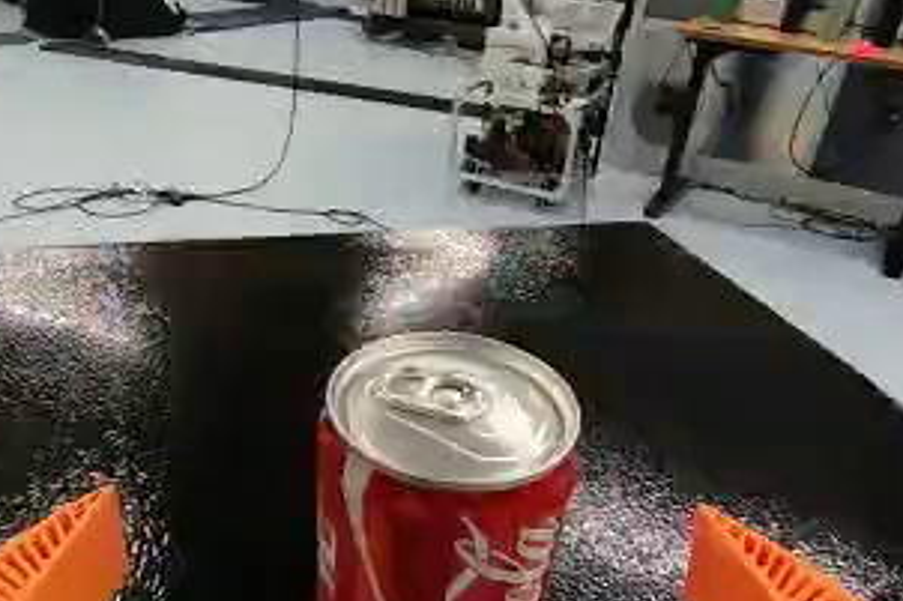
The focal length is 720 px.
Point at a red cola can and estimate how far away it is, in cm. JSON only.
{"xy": [450, 432], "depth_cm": 14.5}
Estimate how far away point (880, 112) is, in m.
2.844
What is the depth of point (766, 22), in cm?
271.3
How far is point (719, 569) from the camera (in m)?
0.169
